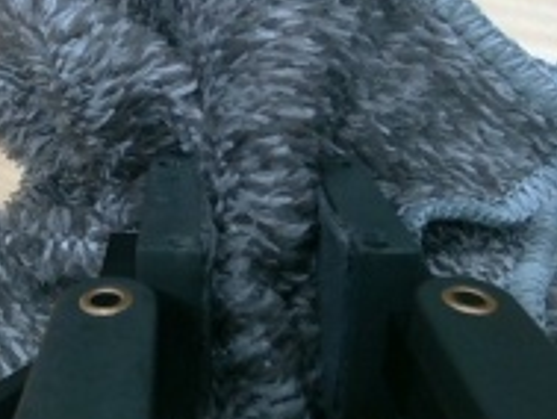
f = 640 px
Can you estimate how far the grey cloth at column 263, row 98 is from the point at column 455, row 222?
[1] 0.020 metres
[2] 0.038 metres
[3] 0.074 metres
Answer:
[2]
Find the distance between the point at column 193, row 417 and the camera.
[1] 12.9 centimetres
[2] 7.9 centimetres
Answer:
[2]
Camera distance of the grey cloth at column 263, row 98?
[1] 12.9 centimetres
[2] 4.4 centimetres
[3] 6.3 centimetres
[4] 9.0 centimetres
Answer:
[4]
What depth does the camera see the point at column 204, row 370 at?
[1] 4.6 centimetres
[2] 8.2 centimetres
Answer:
[2]
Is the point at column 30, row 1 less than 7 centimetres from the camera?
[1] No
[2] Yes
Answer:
[1]
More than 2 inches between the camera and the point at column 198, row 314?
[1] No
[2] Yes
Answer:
[2]
